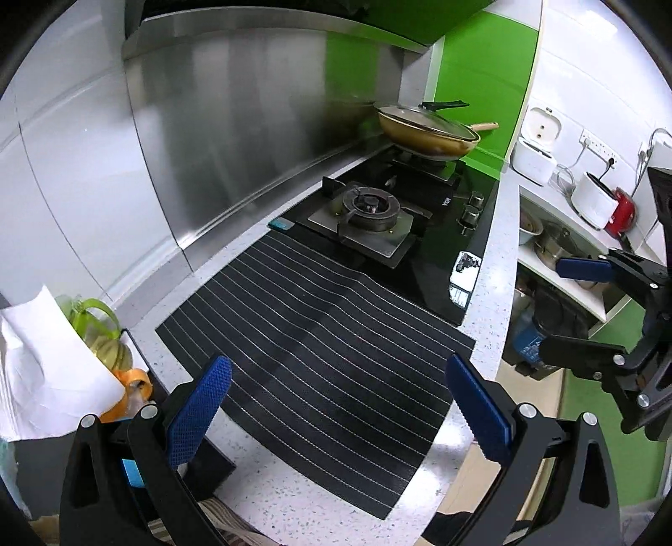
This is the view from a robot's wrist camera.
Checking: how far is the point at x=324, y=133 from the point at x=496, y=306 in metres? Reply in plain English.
Around 0.561 m.
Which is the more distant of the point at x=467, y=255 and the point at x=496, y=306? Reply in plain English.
The point at x=467, y=255 sits farther back.
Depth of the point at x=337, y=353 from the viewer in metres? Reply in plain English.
It's about 0.354 m away.
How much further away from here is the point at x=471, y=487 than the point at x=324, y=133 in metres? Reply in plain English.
0.185 m more distance.
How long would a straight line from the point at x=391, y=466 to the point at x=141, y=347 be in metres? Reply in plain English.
They're about 0.414 m apart.
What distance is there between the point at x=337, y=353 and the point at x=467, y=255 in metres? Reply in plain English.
0.342 m
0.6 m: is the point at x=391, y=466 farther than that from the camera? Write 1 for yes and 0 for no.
0
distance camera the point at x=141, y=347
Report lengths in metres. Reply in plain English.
I'd estimate 0.325 m.
